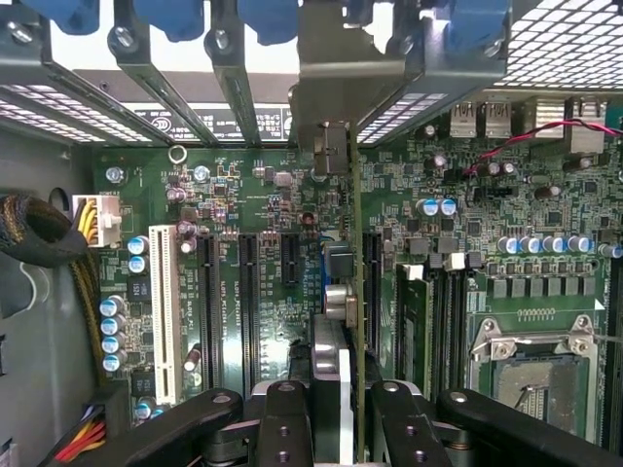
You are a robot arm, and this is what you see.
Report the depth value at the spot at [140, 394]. The depth is 19.0 centimetres.
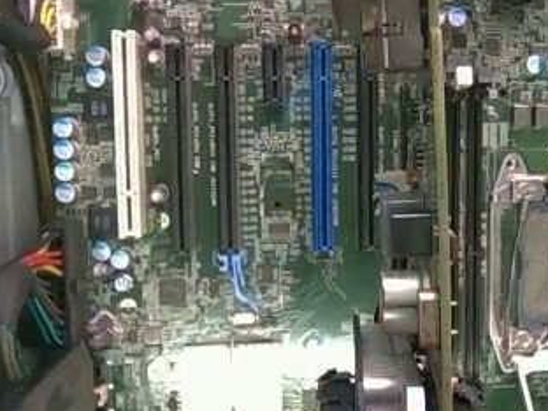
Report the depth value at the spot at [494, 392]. The depth is 31.7 centimetres.
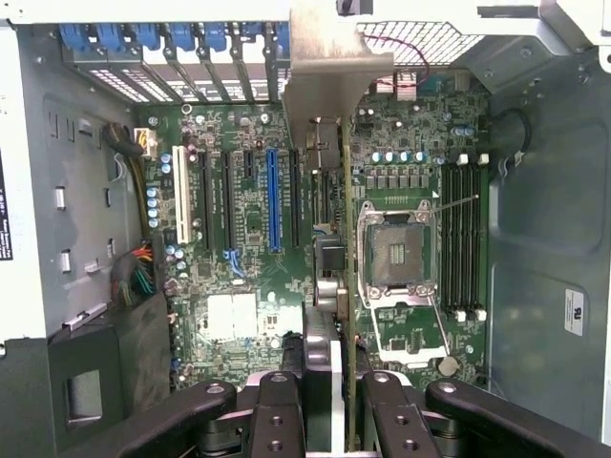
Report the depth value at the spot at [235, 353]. The depth is 35.8 centimetres.
